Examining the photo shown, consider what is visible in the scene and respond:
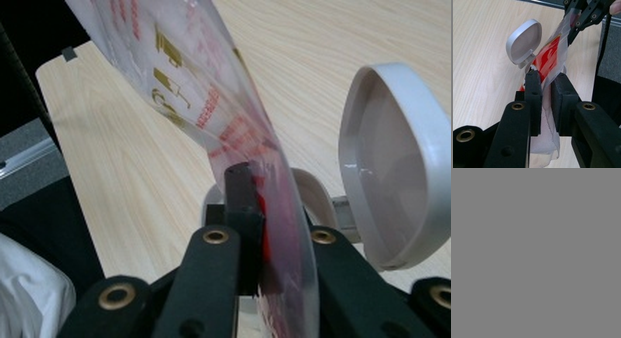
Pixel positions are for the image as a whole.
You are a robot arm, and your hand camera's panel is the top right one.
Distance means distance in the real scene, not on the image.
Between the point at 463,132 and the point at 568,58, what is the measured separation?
380 millimetres

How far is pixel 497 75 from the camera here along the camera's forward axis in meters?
0.397

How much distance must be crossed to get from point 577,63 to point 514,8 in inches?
10.27

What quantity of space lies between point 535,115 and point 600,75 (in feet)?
3.446

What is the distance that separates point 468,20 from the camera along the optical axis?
45.5 cm

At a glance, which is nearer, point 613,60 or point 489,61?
point 489,61

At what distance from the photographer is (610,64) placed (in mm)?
1072

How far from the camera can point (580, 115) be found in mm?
72

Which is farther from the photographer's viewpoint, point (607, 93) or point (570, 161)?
point (607, 93)

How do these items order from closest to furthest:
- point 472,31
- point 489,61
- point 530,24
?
point 530,24 < point 489,61 < point 472,31

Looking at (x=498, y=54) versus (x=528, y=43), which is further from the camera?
(x=498, y=54)

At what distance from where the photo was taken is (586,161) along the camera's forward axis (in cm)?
7.0

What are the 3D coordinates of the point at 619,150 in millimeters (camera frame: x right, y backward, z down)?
(29, -53, 23)

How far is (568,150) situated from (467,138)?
32.2 cm

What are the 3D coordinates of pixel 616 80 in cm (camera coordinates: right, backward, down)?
(53.4, -102.6, -2.6)

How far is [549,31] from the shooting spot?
44.2 centimetres

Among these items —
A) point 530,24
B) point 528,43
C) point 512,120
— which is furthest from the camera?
point 528,43

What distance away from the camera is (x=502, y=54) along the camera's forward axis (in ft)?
1.371

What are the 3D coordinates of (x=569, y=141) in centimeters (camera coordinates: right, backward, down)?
(7.4, -34.6, 13.2)

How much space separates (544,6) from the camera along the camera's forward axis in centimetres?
47.4

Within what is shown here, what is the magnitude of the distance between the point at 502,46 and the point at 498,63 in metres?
0.053

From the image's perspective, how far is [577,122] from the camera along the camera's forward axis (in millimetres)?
79

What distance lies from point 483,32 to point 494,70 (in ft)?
0.432
